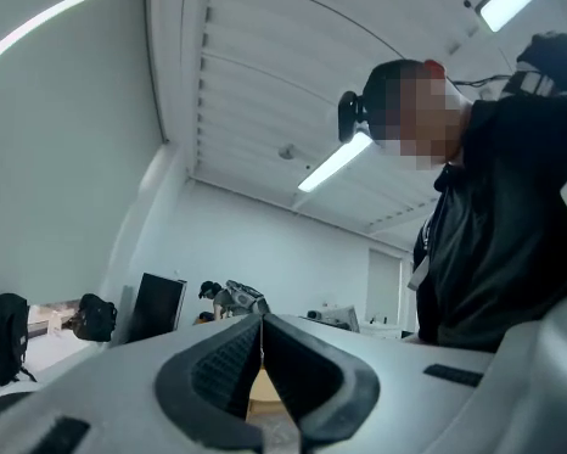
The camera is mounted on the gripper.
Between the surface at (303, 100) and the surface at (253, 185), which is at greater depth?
The surface at (253, 185)
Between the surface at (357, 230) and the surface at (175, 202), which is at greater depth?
The surface at (357, 230)
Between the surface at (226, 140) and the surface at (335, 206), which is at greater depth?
The surface at (335, 206)
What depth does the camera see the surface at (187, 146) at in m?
2.02 m
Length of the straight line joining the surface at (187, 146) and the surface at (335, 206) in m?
2.55 m
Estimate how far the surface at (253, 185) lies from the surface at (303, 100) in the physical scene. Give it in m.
1.75 m
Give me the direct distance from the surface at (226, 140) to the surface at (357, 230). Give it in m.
2.95 m
